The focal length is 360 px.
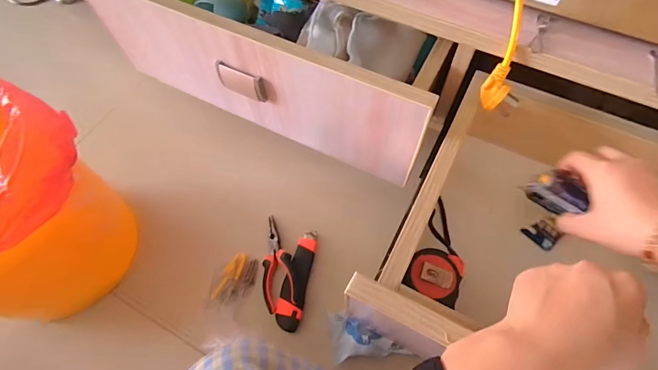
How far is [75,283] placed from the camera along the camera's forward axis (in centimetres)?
44.9

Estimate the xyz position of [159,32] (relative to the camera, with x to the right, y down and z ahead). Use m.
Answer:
(-0.230, -0.206, 0.490)

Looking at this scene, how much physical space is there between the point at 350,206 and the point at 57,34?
39.90 inches

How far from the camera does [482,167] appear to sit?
48.5 centimetres

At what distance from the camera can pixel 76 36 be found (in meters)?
1.110

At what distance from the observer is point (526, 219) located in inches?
18.15

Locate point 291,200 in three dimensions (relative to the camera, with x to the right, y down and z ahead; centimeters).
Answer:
(-9.1, 3.8, 87.7)

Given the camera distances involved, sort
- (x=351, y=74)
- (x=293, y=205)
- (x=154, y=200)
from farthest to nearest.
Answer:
(x=293, y=205) > (x=154, y=200) > (x=351, y=74)

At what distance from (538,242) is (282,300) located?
35.8 cm

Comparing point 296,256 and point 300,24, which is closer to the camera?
point 300,24

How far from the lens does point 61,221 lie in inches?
15.40

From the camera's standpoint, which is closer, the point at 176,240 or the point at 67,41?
the point at 176,240

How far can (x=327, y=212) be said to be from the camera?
89.1 centimetres

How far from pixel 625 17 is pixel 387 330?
45.3cm

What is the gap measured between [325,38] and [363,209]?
49.3 centimetres

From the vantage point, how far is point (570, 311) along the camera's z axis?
9.54 inches

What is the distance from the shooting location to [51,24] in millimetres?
1030

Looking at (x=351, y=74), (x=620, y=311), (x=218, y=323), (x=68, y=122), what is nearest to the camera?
(x=620, y=311)

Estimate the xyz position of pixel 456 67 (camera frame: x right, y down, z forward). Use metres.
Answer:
(0.158, -0.145, 0.448)

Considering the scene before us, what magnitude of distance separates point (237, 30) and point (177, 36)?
0.408ft

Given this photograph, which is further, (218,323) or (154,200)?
(154,200)

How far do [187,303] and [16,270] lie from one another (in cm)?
43.4

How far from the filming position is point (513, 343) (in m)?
0.241
